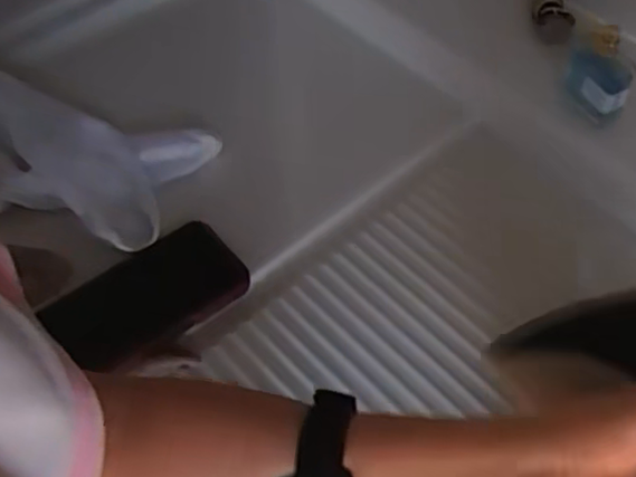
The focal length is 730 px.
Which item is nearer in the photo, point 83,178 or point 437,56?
point 83,178

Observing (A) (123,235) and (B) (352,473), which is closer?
(B) (352,473)

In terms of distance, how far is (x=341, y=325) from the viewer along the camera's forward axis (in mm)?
552

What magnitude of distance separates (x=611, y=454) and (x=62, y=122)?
0.497 meters

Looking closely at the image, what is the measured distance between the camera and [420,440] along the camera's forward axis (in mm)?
335

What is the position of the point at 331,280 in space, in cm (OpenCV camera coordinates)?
(1.1, 3.3, 57.4)

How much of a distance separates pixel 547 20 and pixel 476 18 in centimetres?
6.8

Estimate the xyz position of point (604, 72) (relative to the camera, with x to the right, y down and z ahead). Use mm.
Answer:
(230, -134, 559)

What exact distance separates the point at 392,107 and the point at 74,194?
29.5 cm

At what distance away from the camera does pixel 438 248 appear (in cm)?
59.2

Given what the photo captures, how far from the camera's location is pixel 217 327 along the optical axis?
1.823ft

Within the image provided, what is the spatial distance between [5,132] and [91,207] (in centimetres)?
9.3

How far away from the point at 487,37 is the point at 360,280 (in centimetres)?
27.1

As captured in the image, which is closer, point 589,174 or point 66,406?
point 66,406

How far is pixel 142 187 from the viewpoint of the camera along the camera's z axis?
60.6 cm

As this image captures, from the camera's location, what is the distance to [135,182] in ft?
1.995

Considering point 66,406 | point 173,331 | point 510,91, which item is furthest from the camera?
point 510,91

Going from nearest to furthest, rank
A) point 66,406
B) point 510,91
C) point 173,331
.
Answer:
1. point 66,406
2. point 173,331
3. point 510,91

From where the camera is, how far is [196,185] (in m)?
0.696

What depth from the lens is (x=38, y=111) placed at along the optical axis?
24.59 inches

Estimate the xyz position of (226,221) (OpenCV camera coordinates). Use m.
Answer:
(-0.084, -0.016, 0.694)

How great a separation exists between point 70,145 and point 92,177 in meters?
0.031

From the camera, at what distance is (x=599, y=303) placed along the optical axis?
0.501m
